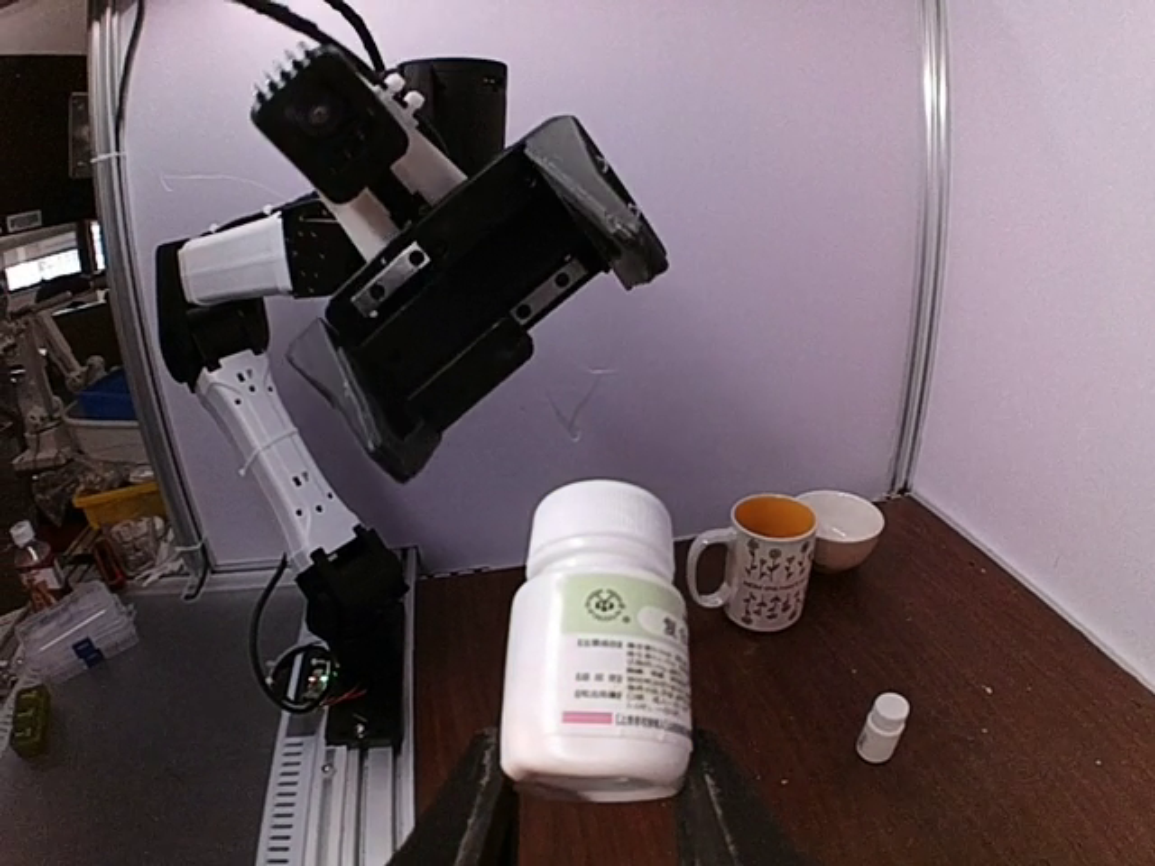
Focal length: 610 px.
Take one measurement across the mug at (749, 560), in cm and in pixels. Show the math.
Physical span ~ 13.3 cm
Endpoints: (736, 622), (764, 495)
Apparent span = sqrt((764 - 736)**2 + (622 - 495)**2) = 130 px
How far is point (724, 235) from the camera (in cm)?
69.2
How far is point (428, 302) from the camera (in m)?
0.218
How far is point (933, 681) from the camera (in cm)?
49.3
